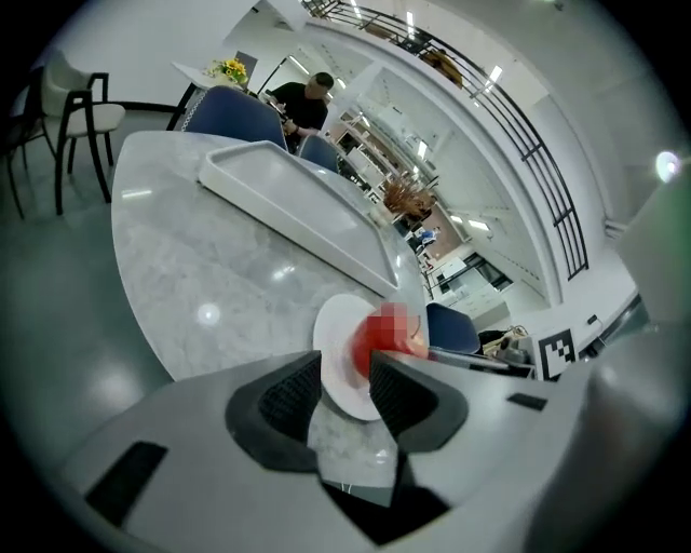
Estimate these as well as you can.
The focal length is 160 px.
Operator: How far away does the apple at (390, 336) sit from the point where this was shot in mm? Just the number.
Robot: 139
Operator: Please compute the straight-line distance between the surface at (388, 313) and the apple at (390, 336). Report lengths in mm. Just the number.
Robot: 23
Operator: Between the surface at (317, 277) and the surface at (479, 225), which is at greater depth?
Robot: surface at (479, 225)
Operator: Quick one: the surface at (388, 313) nearer the lens than the surface at (303, 247)? Yes or no?
Robot: yes
Operator: Is the surface at (272, 226) in front of the surface at (235, 359), as seen from the camera? Yes or no?
Robot: no
Operator: Give the 3D distance separating the surface at (444, 152) and the surface at (303, 247). Report lengths in mm. Just the number.
Robot: 4593
